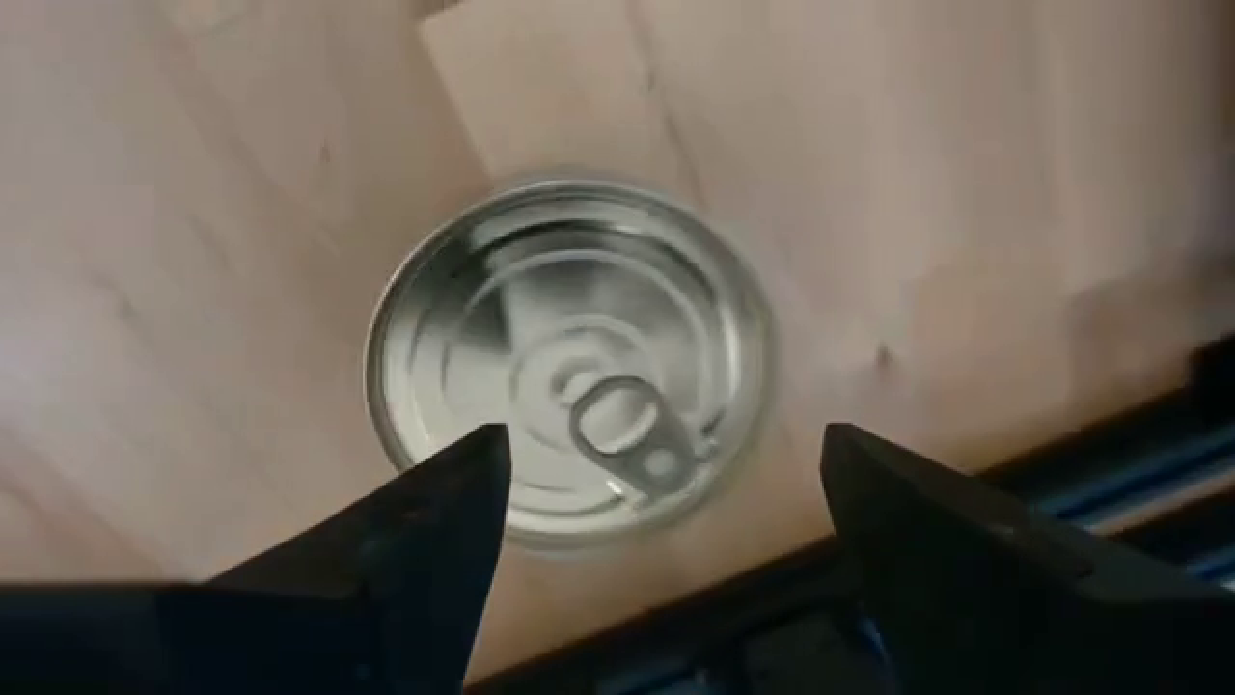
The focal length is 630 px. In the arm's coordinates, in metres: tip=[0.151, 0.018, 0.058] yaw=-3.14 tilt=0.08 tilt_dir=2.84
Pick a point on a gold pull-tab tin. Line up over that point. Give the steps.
Gold pull-tab tin: pixel (570, 358)
Where the gripper would land: (638, 332)
Gap right in the image ≈ -0.018 m
Gap up in the image ≈ -0.006 m
Image right, in the arm's axes = (cos(yaw), sin(yaw)) = (cos(-3.14), sin(-3.14)) = (-1.000, -0.002)
Image up, in the arm's axes = (-sin(yaw), cos(yaw)) = (0.002, -1.000)
Move = gap right * image right + gap up * image up = -0.018 * (-1.000, -0.002) + (-0.006) * (0.002, -1.000) = (0.018, 0.006) m
Target = tip + move = (0.151, 0.018) + (0.018, 0.006) = (0.169, 0.024) m
Length of the move = sqrt(0.018^2 + 0.006^2) = 0.019 m
Already lined up (within 0.02 m)? 0.019 < 0.02, so yes
